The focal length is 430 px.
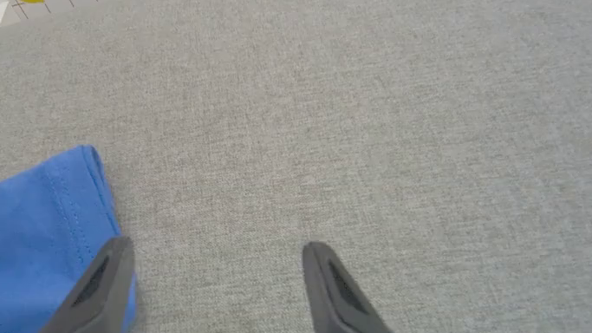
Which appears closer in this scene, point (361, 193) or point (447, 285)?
point (447, 285)

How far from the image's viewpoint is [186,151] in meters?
0.206

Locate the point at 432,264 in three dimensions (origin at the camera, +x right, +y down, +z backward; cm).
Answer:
(5.0, 3.7, -17.2)

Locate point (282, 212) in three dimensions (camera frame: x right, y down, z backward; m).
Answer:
(-0.006, 0.019, -0.185)

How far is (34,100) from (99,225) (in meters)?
0.119

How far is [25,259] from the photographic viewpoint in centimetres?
16.4

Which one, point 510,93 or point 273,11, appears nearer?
point 510,93

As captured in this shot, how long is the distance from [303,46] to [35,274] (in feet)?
0.598

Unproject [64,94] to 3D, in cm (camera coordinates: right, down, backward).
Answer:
(-13.6, -4.4, -23.8)

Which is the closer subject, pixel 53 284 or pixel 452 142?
pixel 53 284

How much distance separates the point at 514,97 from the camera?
0.733 feet

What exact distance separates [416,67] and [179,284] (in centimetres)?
15.9

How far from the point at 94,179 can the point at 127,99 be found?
0.222 feet

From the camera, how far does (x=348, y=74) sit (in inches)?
9.26

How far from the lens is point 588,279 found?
0.560 feet

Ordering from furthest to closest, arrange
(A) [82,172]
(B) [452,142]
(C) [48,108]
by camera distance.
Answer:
(C) [48,108], (B) [452,142], (A) [82,172]

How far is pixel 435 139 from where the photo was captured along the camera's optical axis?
8.19 inches

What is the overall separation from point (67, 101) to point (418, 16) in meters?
0.204

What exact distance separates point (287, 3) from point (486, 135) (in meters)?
0.144

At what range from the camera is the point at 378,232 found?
18.0cm

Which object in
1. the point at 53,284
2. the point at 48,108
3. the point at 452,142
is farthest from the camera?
the point at 48,108

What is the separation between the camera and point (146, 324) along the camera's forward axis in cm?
15.5

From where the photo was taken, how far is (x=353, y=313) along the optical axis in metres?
0.086
